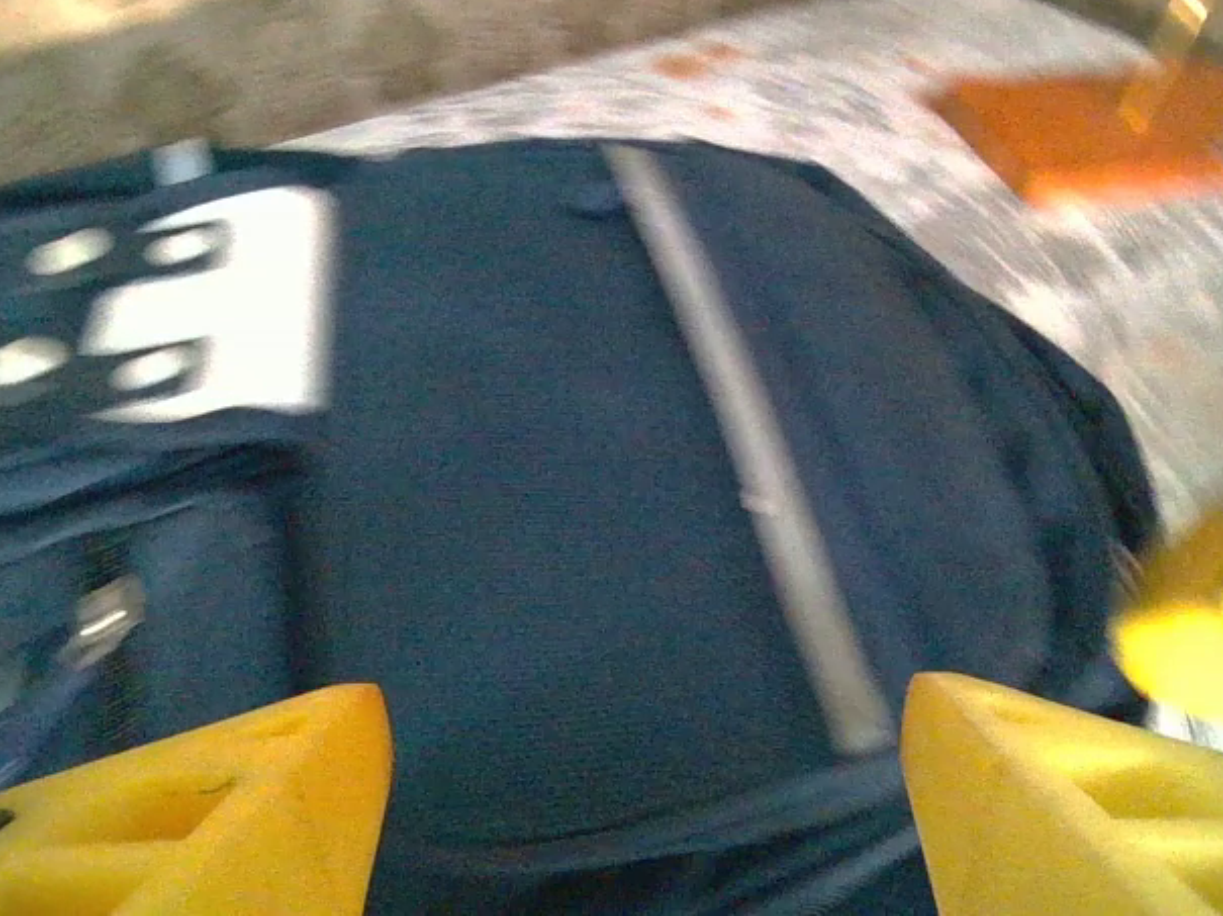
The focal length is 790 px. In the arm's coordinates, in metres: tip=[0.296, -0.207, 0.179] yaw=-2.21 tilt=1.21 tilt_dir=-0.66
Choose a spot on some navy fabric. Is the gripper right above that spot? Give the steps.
Navy fabric: at (504, 536)
Where the gripper would land: (625, 880)
Error right in the image ~ -0.028 m
Error up in the image ~ 0.069 m
Image right, in the arm's axes = (cos(yaw), sin(yaw)) = (cos(-2.21), sin(-2.21)) = (-0.597, -0.803)
Image up, in the arm's axes = (-sin(yaw), cos(yaw)) = (0.803, -0.597)
Move = error right * image right + error up * image up = -0.028 * (-0.597, -0.803) + 0.069 * (0.803, -0.597) = (0.072, -0.019) m
New position = tip + move = (0.296, -0.207) + (0.072, -0.019) = (0.368, -0.226) m
Distance to move = sqrt(0.072**2 + (-0.019)**2) = 0.074 m
Lined up (within 0.02 m)? 0.074 >= 0.02, so no
